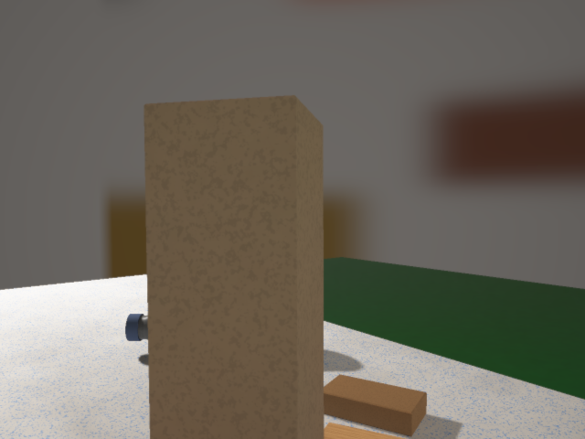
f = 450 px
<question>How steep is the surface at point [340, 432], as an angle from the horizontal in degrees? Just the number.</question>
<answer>0</answer>
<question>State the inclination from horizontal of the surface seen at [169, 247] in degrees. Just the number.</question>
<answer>90</answer>
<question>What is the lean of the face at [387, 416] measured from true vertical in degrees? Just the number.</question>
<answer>0</answer>
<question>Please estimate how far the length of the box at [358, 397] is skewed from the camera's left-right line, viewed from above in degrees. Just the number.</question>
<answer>31</answer>
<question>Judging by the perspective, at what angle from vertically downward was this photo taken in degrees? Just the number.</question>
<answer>88</answer>
